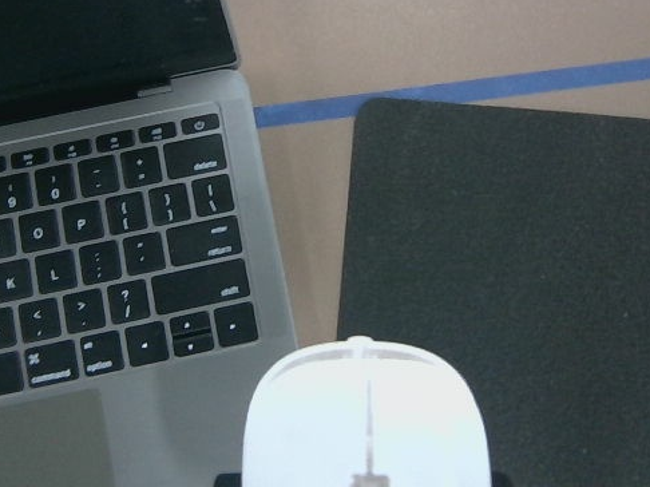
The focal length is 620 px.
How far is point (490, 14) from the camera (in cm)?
29.4
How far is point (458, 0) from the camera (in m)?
0.295
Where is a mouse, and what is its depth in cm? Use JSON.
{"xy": [356, 412], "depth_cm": 13.9}
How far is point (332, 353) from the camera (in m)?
0.147
